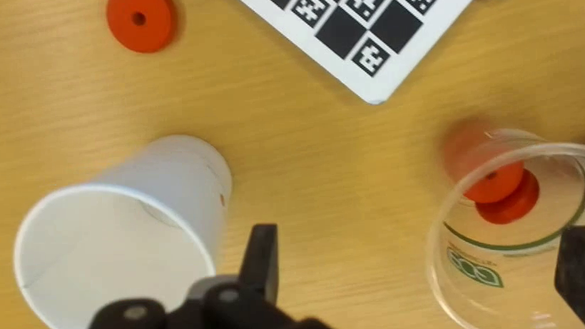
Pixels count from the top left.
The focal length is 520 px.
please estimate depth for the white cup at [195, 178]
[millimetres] It's 261 mm away.
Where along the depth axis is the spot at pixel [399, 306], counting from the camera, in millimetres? Close to 352 mm.
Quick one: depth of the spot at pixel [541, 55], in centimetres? Estimated at 28.1 cm.
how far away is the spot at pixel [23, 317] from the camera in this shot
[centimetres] Looks like 38.5 cm.
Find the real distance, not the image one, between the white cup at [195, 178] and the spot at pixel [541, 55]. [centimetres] My estimate is 19.7 cm.
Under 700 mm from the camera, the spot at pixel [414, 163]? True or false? True.
